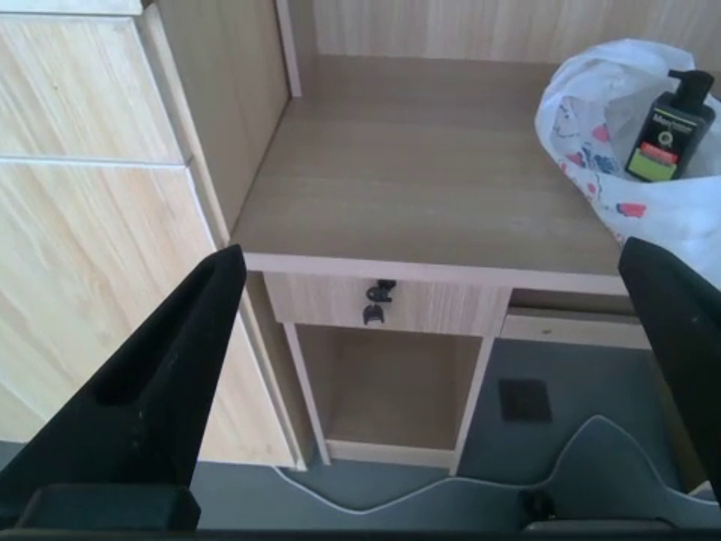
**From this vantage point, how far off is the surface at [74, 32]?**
38.1 cm.

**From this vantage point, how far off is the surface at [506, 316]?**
58.9 cm.

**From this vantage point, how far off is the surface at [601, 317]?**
57.9 cm.

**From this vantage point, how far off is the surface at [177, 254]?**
54.6 cm.

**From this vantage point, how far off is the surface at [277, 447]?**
89.3 cm.

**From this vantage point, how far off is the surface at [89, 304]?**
62.4 cm.

